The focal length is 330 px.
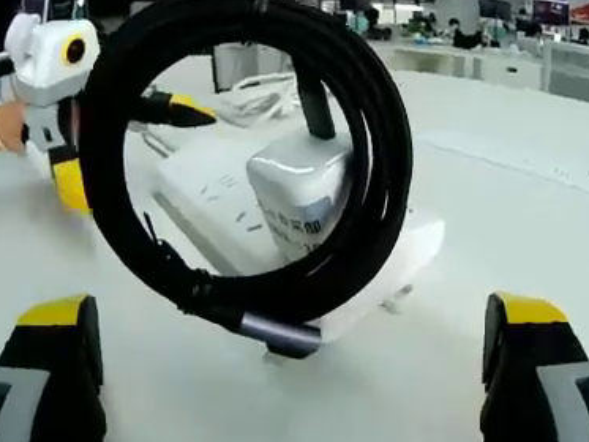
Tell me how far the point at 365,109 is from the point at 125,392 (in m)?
0.14

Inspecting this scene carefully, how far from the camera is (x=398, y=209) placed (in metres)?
0.10

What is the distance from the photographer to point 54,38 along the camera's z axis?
7.49 inches

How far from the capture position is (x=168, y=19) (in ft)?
0.22

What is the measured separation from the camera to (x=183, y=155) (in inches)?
10.81

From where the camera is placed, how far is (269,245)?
0.557 ft

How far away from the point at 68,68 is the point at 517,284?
35.8cm

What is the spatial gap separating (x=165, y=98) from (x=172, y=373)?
25.8cm

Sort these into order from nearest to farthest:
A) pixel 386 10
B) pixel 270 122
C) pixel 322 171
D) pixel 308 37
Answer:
pixel 308 37 → pixel 322 171 → pixel 270 122 → pixel 386 10

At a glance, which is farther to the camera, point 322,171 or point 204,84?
point 204,84

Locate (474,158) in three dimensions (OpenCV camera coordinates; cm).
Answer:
(19.3, -5.9, 31.6)

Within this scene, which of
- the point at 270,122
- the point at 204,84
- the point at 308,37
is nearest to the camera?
the point at 308,37

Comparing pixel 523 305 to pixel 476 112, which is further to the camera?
pixel 476 112

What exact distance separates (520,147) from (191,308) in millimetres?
410

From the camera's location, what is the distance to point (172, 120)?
297 millimetres

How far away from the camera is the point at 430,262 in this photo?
184 millimetres

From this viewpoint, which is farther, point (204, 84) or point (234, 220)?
point (204, 84)

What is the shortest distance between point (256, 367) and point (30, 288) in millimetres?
153

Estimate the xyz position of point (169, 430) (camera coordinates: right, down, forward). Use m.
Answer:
(-0.046, 0.083, 0.103)

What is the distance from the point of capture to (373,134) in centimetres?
9.3

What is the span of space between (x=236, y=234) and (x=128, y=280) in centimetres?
7.1

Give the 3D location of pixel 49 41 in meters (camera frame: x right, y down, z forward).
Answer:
(-0.204, -0.135, 0.189)

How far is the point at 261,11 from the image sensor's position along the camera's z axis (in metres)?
0.07
